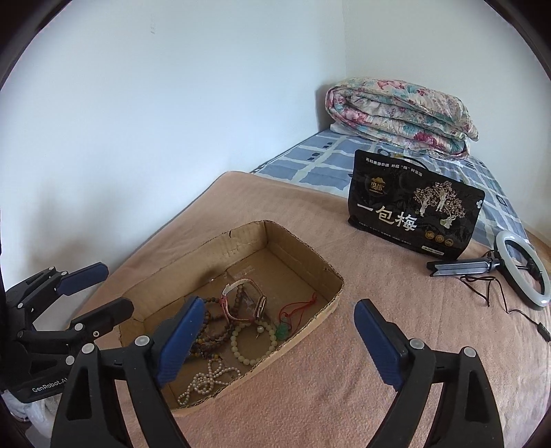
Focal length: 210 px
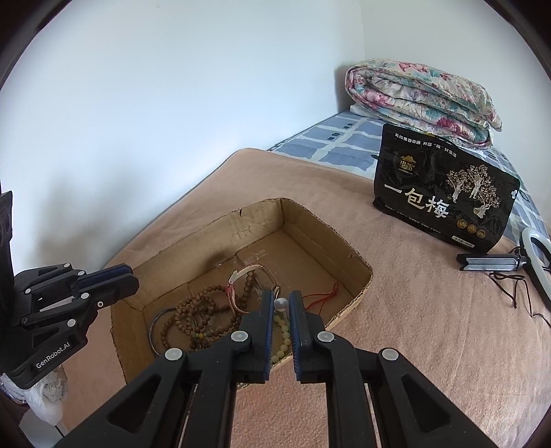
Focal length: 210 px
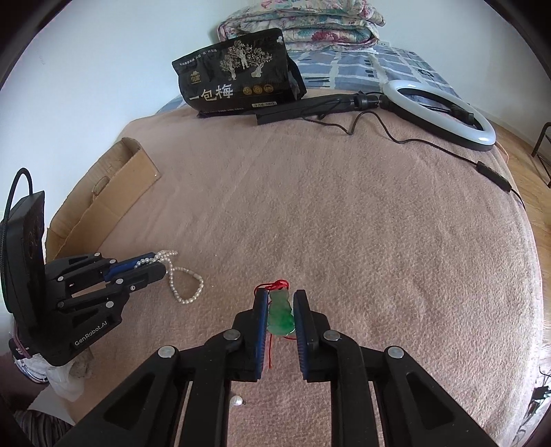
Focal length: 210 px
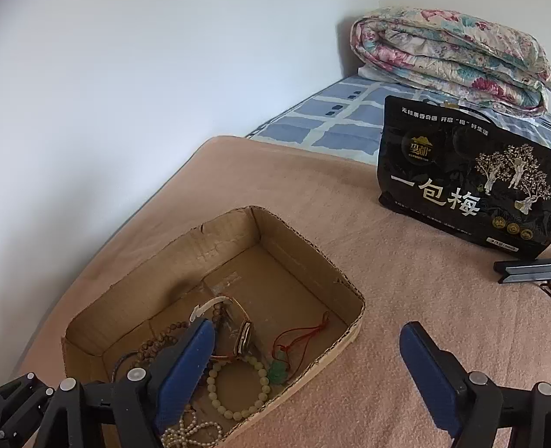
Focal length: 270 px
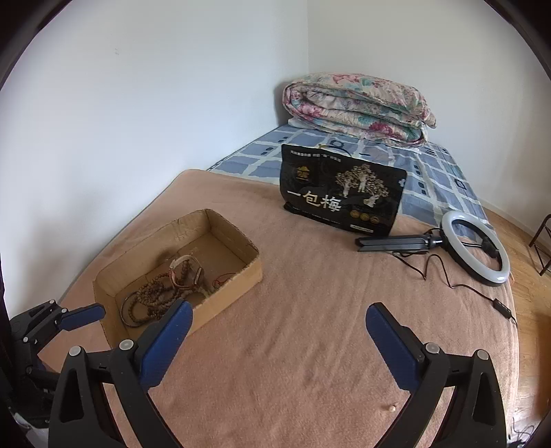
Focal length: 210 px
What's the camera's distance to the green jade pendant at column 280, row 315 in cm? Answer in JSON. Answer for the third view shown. {"result_cm": 12.1}
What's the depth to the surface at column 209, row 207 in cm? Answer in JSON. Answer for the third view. {"result_cm": 23.4}
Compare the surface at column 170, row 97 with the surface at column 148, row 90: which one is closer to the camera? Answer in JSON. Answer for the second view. {"result": "surface at column 148, row 90"}
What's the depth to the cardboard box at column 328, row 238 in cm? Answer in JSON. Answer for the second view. {"result_cm": 24.0}
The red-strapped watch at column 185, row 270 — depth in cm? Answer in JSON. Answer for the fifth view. {"result_cm": 33.5}
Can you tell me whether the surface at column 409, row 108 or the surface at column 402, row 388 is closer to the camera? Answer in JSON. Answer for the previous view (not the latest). {"result": "surface at column 402, row 388"}
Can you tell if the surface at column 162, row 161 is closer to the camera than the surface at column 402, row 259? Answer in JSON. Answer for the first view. {"result": false}
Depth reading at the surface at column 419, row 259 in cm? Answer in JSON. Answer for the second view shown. {"result_cm": 25.8}
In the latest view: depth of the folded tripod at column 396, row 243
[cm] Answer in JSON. {"result_cm": 35.9}
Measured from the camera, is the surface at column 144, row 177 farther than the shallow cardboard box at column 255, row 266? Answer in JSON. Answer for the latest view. {"result": true}
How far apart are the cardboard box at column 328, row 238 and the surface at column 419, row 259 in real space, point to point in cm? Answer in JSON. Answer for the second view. {"result_cm": 15.5}
